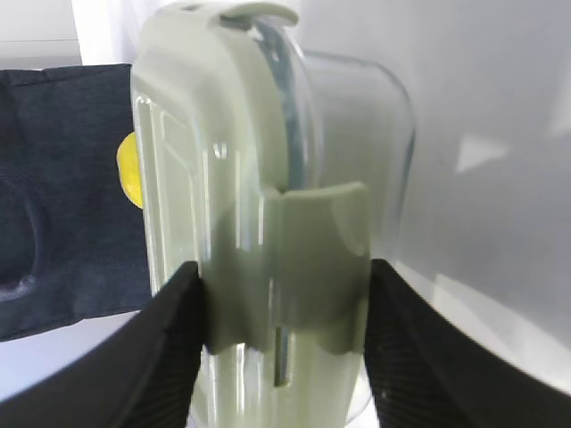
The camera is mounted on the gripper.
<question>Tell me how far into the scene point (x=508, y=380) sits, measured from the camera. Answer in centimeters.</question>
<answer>6.7cm.</answer>
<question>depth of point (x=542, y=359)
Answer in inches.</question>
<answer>3.9in.</answer>
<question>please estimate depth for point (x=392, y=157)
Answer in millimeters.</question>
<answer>123mm.</answer>
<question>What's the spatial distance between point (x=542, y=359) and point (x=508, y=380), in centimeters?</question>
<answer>3.9cm.</answer>
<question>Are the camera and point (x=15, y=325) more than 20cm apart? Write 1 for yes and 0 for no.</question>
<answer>1</answer>
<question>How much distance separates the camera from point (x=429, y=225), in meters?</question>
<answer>0.120m.</answer>
